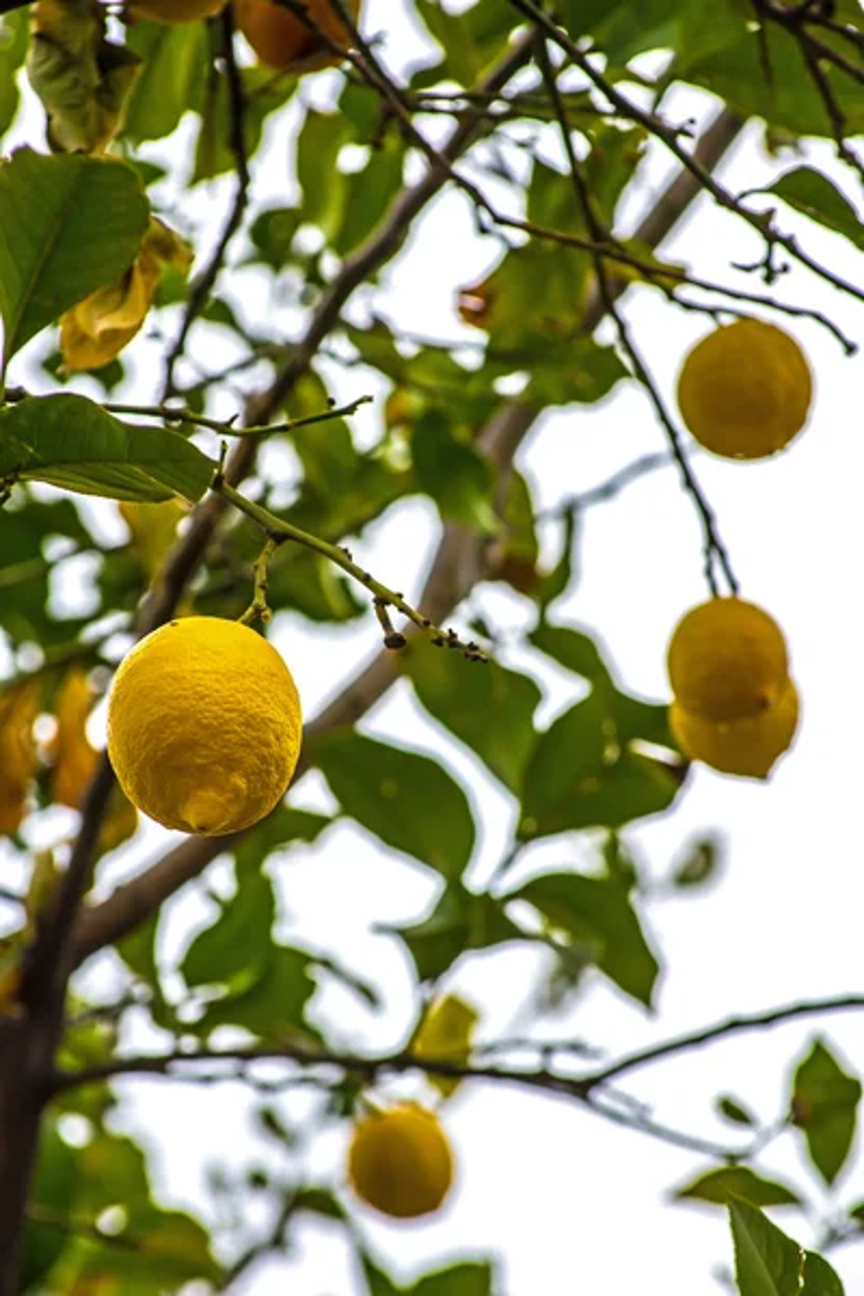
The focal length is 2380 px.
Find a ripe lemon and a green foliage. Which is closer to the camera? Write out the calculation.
Ripe lemon: at (204, 726), depth: about 80.8 cm
Green foliage: at (400, 800), depth: about 121.5 cm
Depths: 80.8 < 121.5
Answer: ripe lemon
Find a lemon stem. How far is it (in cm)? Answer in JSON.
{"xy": [342, 562], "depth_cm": 82.4}
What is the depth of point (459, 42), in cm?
117.4
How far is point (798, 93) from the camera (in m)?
1.040
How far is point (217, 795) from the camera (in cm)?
81.3
